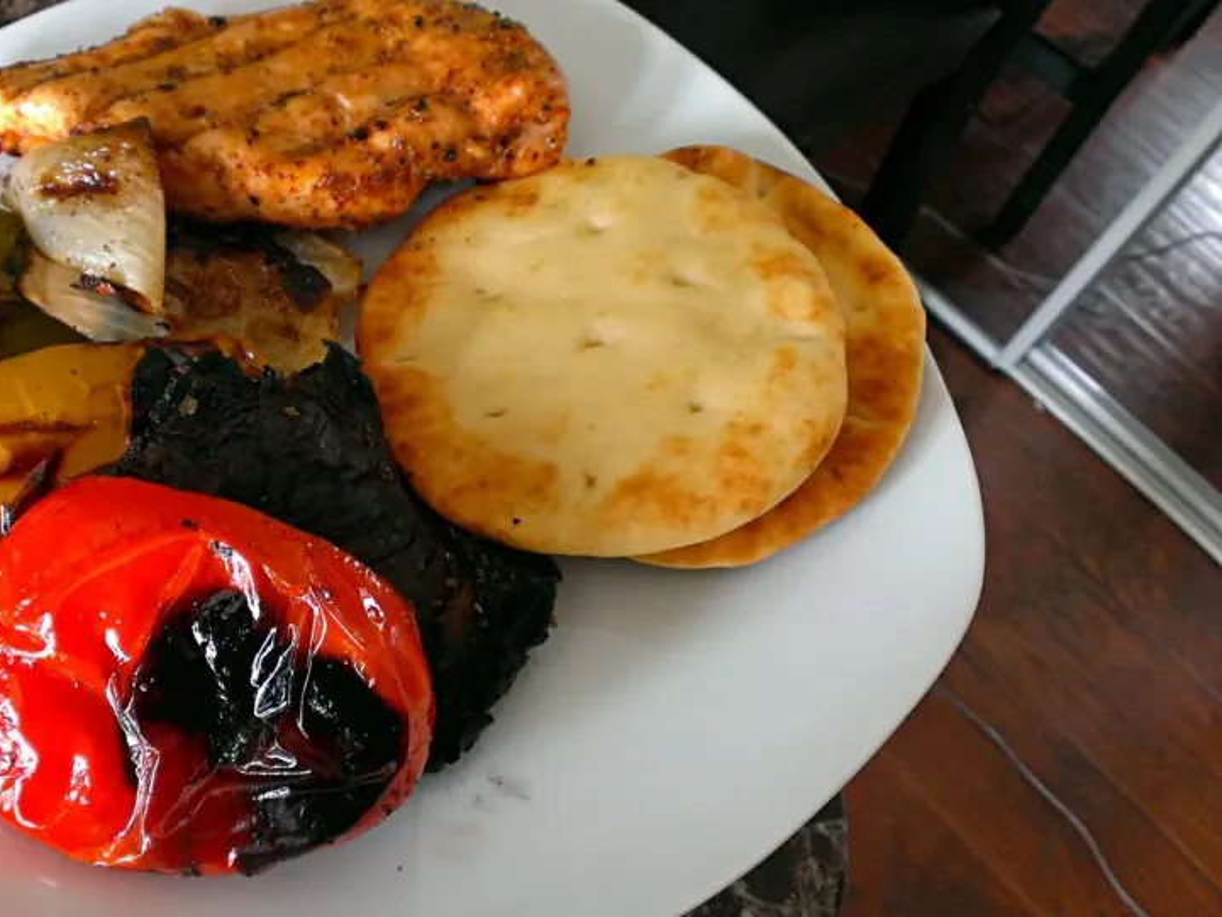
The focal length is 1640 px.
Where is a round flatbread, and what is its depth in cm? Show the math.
Location: (605, 360)
Edge pixels: (358, 350), (843, 363)
Apparent span = √((843 − 358)² + (363 − 350)²) = 485 px
Actual span ≈ 11.4 cm
Distance from the camera = focal length × actual span / apparent span = 1640 × 11.4 / 485 = 38.5 cm
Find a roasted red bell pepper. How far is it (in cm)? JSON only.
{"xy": [187, 683], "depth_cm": 30.1}
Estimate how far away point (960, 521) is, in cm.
37.1
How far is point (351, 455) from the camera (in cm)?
34.0
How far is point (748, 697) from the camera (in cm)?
35.5
